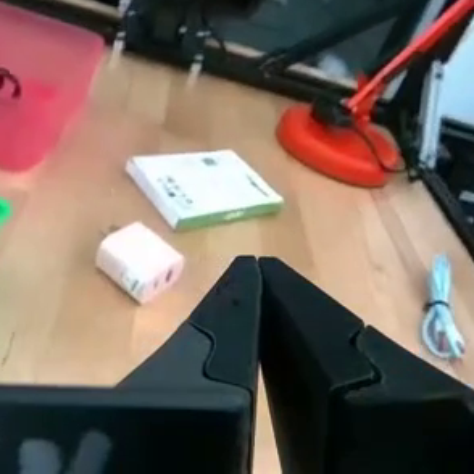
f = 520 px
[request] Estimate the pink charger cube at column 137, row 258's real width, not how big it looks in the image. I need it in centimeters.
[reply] The pink charger cube at column 137, row 258 has a width of 5.2 cm.
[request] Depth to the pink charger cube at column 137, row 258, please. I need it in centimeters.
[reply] The estimated depth of the pink charger cube at column 137, row 258 from the camera is 33.6 cm.
